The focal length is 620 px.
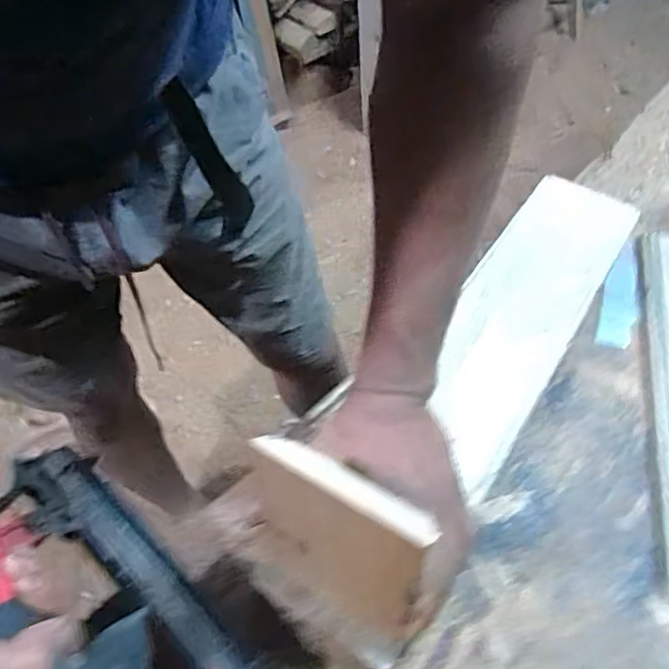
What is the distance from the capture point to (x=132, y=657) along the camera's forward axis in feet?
1.069

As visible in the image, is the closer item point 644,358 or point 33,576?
point 33,576

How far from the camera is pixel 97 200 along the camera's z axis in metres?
0.530

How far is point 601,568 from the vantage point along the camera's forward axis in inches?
17.54

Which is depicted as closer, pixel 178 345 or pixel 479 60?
pixel 479 60

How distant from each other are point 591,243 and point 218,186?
0.358 metres

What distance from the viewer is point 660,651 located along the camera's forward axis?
0.405 metres

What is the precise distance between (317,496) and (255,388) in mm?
905

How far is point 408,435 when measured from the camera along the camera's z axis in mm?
426

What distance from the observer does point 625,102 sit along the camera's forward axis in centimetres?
210.1

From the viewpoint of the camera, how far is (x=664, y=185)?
749mm

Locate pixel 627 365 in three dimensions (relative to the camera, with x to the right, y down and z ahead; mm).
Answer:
(274, 32, 573)

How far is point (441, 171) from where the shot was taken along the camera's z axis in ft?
1.170

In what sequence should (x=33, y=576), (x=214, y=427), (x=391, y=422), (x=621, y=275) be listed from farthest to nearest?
(x=214, y=427) → (x=621, y=275) → (x=391, y=422) → (x=33, y=576)

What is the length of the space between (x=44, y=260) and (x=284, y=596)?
34.8 cm

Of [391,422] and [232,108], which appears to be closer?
[391,422]

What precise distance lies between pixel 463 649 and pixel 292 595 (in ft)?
0.407

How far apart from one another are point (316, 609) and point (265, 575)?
0.160ft

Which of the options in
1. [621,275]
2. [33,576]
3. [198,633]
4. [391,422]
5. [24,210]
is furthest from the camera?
[621,275]

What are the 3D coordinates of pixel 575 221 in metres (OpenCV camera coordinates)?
(0.242, -0.109, 0.628)

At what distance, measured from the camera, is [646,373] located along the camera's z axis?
55.6 cm

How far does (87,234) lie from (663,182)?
2.120 ft

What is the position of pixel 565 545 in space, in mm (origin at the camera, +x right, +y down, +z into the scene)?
(178, 163, 457)
